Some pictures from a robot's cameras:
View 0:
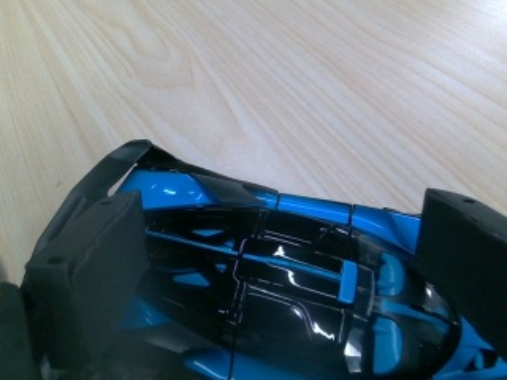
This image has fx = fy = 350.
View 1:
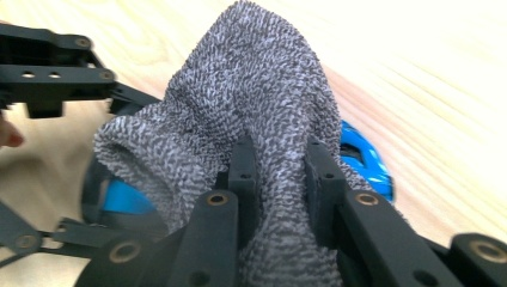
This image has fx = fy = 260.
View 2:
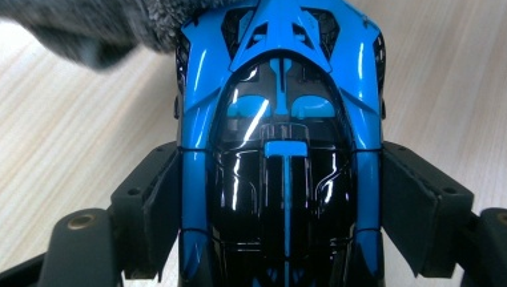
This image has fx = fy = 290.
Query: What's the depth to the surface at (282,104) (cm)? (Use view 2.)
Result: 8.1
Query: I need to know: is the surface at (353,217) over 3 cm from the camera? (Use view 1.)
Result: yes
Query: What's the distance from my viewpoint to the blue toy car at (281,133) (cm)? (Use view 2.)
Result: 7.5
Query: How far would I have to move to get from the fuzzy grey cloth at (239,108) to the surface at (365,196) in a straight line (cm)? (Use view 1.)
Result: 4.9
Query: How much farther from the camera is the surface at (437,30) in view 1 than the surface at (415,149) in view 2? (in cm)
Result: 2.5
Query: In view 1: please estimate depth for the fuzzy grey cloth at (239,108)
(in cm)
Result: 9.1
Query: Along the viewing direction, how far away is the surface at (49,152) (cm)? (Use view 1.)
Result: 18.2
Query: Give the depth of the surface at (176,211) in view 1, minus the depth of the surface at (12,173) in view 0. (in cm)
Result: -7.8
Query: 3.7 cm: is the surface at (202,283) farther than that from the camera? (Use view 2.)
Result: yes
